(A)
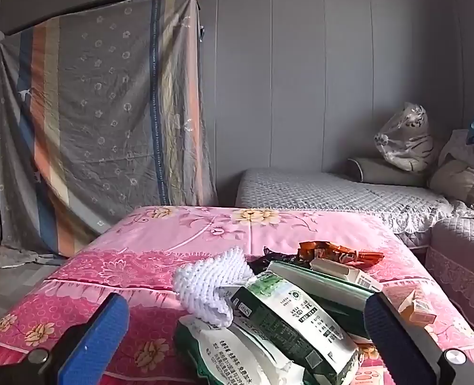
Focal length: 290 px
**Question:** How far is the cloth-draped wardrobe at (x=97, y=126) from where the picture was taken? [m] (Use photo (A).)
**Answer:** 1.55

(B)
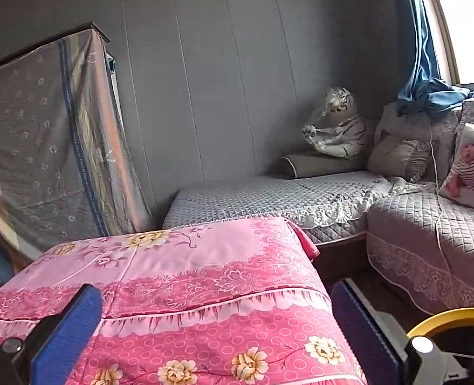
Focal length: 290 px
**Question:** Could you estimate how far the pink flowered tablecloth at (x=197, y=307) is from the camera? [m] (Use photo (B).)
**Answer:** 0.41

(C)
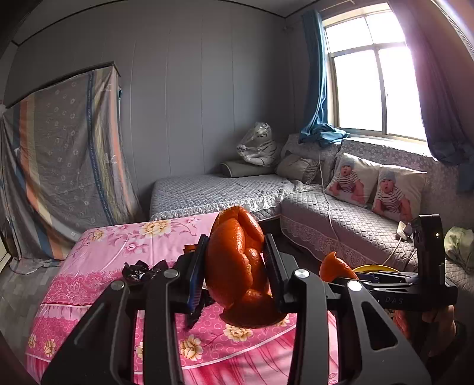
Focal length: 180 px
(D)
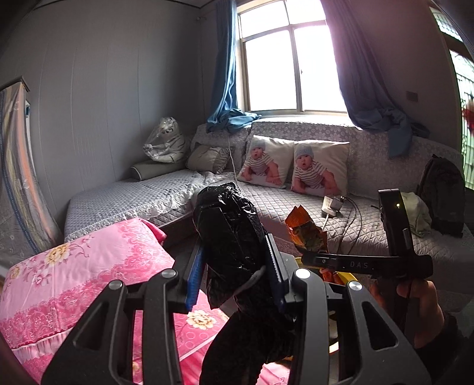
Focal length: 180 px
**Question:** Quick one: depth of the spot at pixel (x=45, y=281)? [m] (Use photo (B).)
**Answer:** 0.53

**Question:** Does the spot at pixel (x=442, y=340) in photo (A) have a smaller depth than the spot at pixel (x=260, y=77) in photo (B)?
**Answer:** Yes

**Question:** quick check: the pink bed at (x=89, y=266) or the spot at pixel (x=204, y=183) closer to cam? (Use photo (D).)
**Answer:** pink bed at (x=89, y=266)

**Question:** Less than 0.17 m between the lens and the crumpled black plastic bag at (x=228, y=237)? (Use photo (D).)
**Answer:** Yes

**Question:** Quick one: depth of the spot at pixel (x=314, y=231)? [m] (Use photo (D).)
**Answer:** 0.23

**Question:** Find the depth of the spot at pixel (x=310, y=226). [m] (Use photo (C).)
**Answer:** 1.08

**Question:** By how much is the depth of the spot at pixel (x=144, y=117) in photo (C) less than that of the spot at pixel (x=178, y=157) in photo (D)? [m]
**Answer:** 0.29

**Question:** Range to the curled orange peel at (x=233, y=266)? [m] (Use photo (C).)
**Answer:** 0.08

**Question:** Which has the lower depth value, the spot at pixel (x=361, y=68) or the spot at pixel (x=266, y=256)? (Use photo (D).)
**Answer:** spot at pixel (x=266, y=256)

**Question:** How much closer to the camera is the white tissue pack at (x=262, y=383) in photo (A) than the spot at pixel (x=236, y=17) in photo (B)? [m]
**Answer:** 1.72

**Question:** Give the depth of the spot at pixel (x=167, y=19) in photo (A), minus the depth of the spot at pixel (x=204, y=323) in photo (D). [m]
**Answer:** 1.15

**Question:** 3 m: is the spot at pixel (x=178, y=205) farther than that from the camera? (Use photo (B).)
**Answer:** No

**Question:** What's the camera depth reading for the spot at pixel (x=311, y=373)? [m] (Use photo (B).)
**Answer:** 0.25

